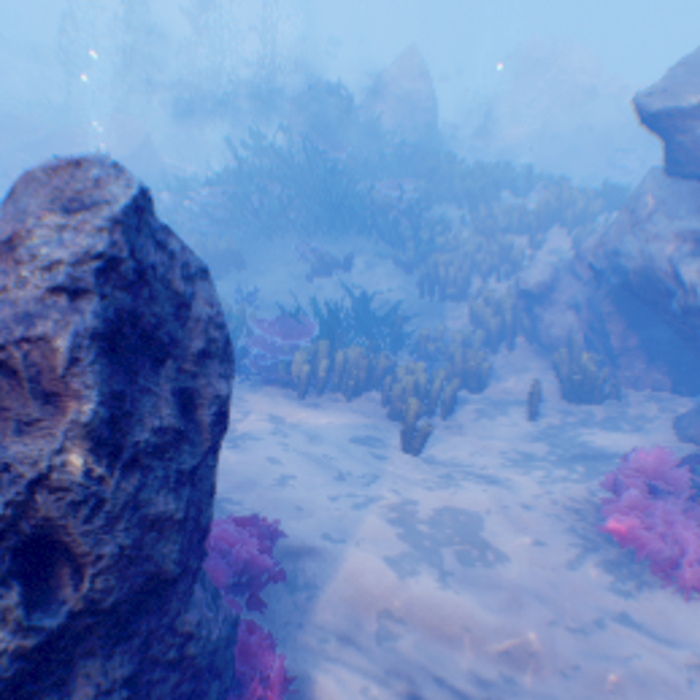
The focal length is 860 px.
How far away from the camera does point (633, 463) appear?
32.0ft

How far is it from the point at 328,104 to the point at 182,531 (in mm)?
19774

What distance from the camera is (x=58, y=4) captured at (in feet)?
217

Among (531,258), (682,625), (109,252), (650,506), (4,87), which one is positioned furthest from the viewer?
(4,87)

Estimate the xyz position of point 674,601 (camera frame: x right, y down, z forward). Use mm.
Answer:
(3106, 2463, 8285)

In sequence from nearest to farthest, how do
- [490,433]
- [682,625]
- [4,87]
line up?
[682,625], [490,433], [4,87]

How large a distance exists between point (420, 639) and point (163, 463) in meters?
3.73

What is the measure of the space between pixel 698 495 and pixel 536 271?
17.6 feet

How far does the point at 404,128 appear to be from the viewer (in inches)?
1099

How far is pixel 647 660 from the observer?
7554 millimetres

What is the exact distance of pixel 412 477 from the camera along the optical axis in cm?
974

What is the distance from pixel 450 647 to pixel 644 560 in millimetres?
2651

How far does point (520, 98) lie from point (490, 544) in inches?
1150

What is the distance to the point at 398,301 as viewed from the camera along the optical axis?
14.4 m

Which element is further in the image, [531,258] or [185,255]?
[531,258]

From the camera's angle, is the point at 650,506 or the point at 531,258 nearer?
the point at 650,506

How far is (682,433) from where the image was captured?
11.1 metres

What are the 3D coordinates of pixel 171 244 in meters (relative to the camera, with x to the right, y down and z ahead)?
(-0.98, -0.55, 4.77)

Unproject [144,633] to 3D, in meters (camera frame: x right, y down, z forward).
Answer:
(-1.13, 1.57, 4.54)

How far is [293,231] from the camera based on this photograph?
17.4 metres

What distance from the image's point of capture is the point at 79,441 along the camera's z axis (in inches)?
153

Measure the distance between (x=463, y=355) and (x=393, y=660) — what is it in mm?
7493

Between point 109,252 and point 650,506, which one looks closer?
point 109,252
